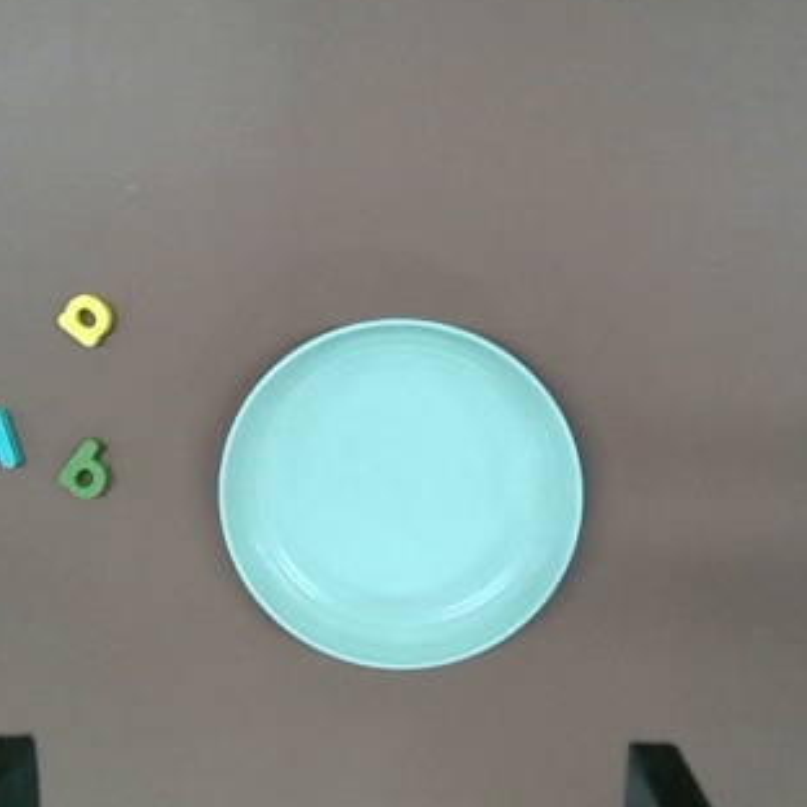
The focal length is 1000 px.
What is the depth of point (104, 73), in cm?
52.9
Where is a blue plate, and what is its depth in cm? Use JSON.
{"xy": [404, 484], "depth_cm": 56.6}
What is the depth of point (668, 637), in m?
0.58
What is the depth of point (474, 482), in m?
0.56
